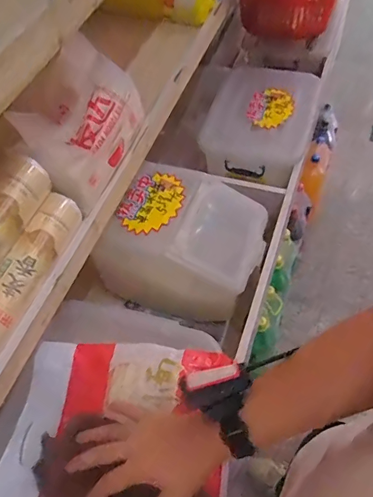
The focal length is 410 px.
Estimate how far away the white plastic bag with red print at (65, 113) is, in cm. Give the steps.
Opposite edges: (125, 72), (43, 169)
Real size ≈ 19.3 cm
Size in the image = sqrt((125 - 43)^2 + (169 - 72)^2) = 127 px
Distance from the camera = focal length * real size / size in the image = 410 * 19.3 / 127 = 62.3 cm
